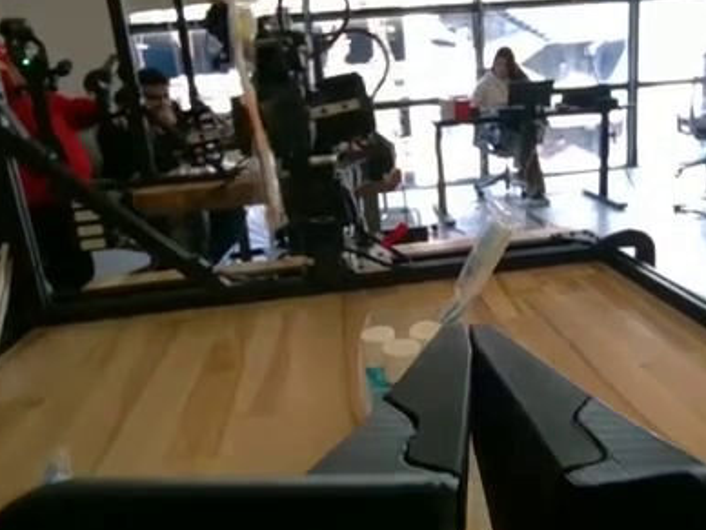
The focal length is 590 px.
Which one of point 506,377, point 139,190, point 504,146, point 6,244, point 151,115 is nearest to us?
point 506,377

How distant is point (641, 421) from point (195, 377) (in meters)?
0.39

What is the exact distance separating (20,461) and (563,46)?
4.42m

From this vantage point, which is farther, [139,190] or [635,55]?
[635,55]

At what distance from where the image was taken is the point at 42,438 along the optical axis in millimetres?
511

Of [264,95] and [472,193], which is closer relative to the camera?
[264,95]

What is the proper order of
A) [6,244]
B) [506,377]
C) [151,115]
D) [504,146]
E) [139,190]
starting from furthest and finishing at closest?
[504,146] > [151,115] > [139,190] > [6,244] > [506,377]

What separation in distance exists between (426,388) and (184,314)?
0.69m

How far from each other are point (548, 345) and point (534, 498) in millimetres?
514

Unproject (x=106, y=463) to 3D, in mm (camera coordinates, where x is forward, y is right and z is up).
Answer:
(465, -182, -148)

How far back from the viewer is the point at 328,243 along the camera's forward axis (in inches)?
29.84

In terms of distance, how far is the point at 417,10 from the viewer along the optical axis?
4.05 meters

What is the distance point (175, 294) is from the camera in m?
0.76

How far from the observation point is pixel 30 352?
2.228 ft

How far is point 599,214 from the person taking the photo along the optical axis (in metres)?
3.65

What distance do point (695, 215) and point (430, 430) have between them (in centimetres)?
419.8

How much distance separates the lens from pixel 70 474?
1.493ft

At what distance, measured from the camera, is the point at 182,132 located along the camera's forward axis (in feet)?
6.70

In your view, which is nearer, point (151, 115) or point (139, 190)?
point (139, 190)

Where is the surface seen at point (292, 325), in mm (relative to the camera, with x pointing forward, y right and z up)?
(667, -65, -66)

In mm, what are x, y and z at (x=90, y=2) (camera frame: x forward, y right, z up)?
(3361, -1423, 1431)

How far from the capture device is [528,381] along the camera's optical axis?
0.08 m

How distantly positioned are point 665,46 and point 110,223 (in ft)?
14.52
